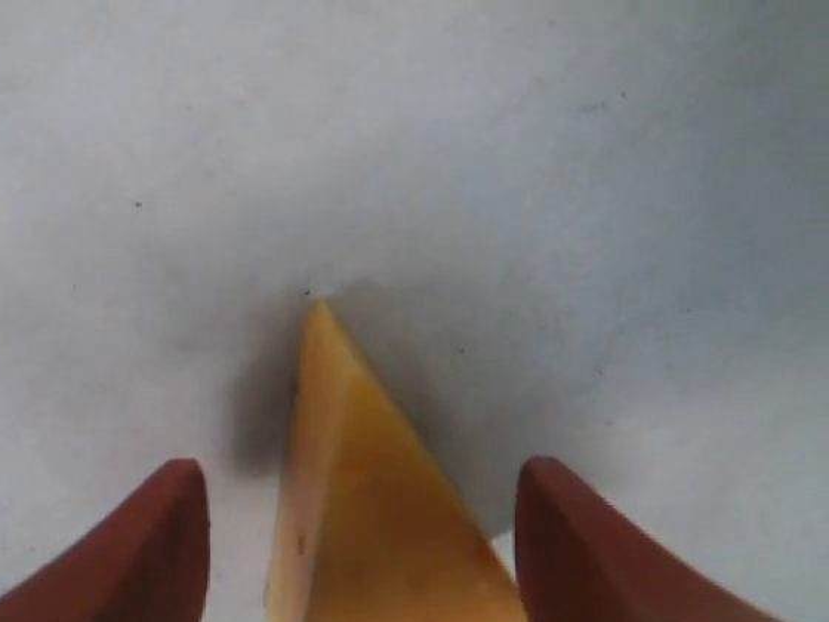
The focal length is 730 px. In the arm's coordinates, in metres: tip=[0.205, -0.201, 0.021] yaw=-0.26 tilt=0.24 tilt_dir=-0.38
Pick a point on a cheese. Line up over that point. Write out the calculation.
Cheese: at (395, 613)
Spot straight below the gripper: (363, 516)
Error right in the image ≈ 0.002 m
Error up in the image ≈ -0.008 m
Image right, in the arm's axes = (cos(yaw), sin(yaw)) = (cos(-0.26), sin(-0.26)) = (0.966, -0.257)
Image up, in the arm's axes = (-sin(yaw), cos(yaw)) = (0.257, 0.966)
Move = error right * image right + error up * image up = 0.002 * (0.966, -0.257) + (-0.008) * (0.257, 0.966) = (0.000, -0.008) m
Target = tip + move = (0.205, -0.201) + (0.000, -0.008) = (0.205, -0.209) m
Distance to move = sqrt(0.000^2 + (-0.008)^2) = 0.008 m
Lined up before the move (within 0.02 m)? 0.008 < 0.02, so yes
